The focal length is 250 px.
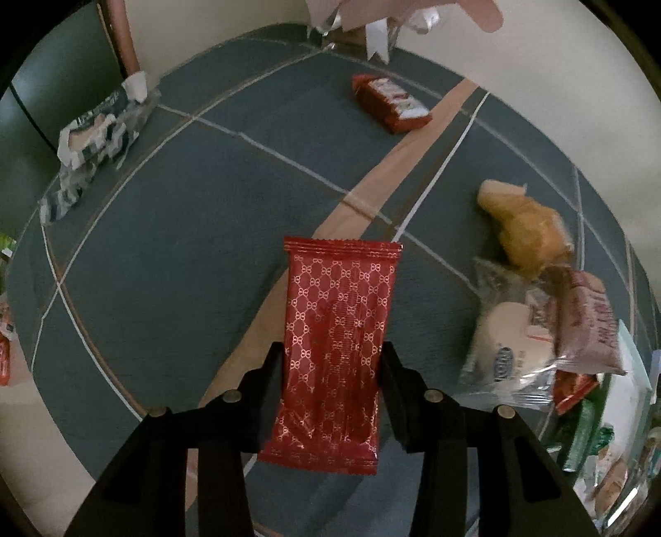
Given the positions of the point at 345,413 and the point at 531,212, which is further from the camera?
the point at 531,212

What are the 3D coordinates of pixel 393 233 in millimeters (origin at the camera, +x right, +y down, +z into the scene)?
(43, -32, 164)

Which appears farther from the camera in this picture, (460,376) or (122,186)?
(122,186)

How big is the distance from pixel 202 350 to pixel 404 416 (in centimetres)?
11.7

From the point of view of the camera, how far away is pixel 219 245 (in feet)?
0.505

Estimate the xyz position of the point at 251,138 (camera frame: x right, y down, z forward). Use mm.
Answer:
(-66, -122, 186)

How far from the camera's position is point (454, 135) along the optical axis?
0.688 ft

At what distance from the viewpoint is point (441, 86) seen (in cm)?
24.8

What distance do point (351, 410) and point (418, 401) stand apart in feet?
0.122

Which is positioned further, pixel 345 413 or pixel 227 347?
pixel 227 347

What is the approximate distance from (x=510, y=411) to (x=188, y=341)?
0.163m

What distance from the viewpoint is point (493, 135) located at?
22.3 centimetres

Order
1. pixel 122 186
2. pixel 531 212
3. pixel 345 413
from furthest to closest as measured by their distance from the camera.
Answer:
pixel 122 186, pixel 531 212, pixel 345 413

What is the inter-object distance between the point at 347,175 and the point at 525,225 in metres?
0.132

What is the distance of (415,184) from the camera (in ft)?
0.591

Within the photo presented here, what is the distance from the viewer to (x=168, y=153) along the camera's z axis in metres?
0.179

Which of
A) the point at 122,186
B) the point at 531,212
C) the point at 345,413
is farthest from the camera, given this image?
the point at 122,186

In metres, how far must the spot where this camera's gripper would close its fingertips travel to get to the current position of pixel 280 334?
0.029

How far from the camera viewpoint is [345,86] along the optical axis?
0.221 m

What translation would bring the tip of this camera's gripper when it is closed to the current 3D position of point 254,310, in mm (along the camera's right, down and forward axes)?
(-43, -18, 12)

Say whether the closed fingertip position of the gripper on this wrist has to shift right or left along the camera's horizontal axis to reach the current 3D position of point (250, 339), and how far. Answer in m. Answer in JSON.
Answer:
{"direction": "left", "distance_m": 0.044}

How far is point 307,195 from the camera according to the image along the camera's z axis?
16.9cm

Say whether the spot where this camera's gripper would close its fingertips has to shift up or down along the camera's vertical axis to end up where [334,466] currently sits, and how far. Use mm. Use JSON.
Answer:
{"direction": "down", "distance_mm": 51}

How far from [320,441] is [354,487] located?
54 millimetres

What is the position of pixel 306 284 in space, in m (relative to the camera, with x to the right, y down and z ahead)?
(-0.010, 0.001, 0.110)

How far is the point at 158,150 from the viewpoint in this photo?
18.1 cm

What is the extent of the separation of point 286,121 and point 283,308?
0.168 meters
